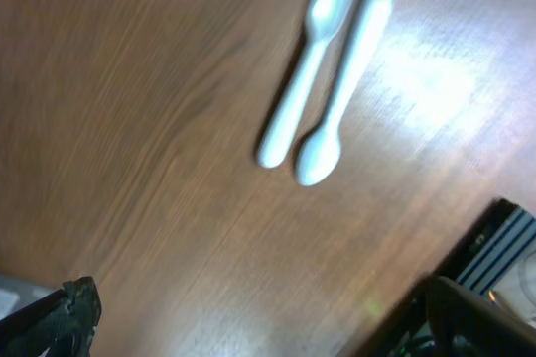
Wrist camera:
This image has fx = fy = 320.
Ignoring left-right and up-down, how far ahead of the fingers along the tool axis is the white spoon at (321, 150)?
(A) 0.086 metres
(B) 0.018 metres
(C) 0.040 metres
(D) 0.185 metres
(D) 0.185 metres

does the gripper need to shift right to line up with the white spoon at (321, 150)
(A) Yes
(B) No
(A) Yes

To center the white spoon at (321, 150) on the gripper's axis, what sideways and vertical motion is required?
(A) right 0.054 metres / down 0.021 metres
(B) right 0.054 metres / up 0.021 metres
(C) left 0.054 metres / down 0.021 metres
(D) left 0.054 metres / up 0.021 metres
(A) right 0.054 metres / down 0.021 metres

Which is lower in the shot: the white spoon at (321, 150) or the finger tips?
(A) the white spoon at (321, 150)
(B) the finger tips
(B) the finger tips

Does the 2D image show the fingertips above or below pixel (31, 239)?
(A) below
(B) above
(A) below

